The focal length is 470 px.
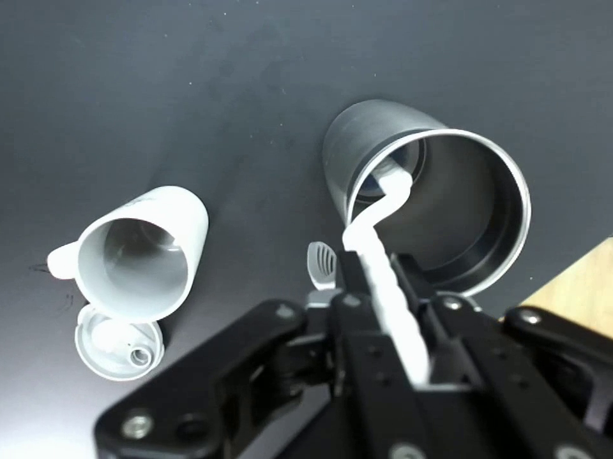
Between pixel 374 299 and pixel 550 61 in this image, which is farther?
pixel 550 61

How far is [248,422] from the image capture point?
10.6cm

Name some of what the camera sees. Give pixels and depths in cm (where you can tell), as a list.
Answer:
- flask (350, 150)
- clear lid (102, 350)
- white twisted stirring stick (393, 292): 14.6 cm

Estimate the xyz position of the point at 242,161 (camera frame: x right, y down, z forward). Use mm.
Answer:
(-61, -64, 440)

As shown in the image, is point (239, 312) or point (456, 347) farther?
point (239, 312)

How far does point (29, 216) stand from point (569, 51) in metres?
0.524

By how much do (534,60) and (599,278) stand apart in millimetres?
1207

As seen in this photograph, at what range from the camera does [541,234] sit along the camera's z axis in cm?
48.3

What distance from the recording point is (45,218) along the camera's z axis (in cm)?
44.4

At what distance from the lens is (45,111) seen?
41.4cm

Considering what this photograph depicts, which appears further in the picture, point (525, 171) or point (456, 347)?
point (525, 171)

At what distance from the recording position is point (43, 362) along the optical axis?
0.493 meters

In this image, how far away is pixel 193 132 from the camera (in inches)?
16.88

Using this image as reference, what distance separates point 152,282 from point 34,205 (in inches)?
6.06

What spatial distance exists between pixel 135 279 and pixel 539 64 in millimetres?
405

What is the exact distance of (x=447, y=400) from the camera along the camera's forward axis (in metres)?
0.094

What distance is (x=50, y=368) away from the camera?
0.496 m

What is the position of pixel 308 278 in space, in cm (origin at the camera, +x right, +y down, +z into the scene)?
(0.2, 5.1, 48.2)
